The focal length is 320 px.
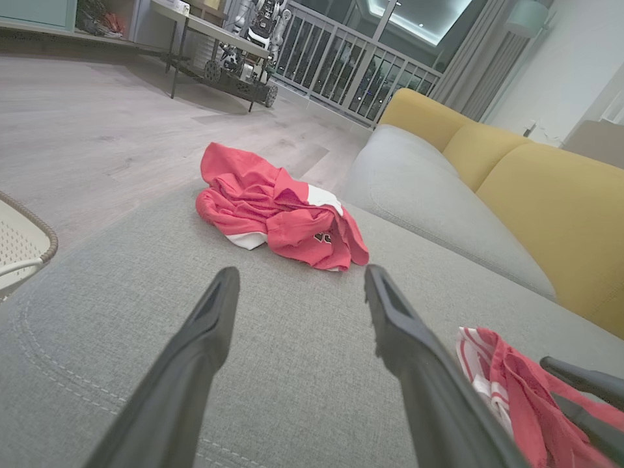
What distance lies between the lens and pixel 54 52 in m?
1.833

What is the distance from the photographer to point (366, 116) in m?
4.095

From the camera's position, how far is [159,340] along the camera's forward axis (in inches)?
8.35

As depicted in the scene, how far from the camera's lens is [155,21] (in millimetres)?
2205

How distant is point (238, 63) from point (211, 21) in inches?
15.99

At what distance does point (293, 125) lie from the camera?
2.856m

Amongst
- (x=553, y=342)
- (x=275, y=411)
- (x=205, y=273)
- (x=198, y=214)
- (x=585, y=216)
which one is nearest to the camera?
(x=275, y=411)

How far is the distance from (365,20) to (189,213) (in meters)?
4.275

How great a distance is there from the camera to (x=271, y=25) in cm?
275.2

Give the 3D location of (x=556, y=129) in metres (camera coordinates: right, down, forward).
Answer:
(1.467, -0.631, 1.944)

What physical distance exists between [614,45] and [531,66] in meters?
1.186

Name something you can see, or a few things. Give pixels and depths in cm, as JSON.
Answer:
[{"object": "seat", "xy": [117, 312], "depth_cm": 21.7}]

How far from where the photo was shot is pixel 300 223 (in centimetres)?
31.4

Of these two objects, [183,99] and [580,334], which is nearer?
[580,334]

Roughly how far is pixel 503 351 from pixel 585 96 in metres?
2.209

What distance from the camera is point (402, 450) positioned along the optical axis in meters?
0.216

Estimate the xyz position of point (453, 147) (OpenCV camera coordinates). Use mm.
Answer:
(1146, -703, 2645)

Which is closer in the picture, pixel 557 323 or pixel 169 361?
pixel 169 361
